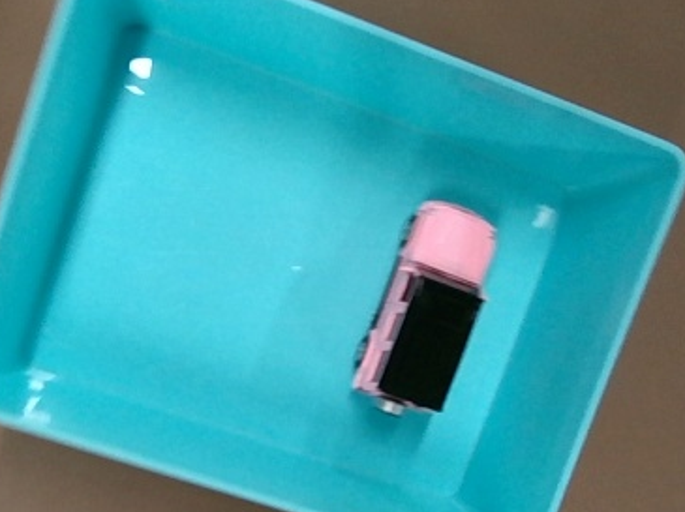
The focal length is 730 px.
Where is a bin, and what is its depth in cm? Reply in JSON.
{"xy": [15, 272], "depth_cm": 39.6}
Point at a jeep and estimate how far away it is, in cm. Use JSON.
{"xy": [428, 334], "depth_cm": 42.2}
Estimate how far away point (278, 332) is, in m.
0.466
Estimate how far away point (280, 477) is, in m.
0.418
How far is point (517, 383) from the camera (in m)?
0.464
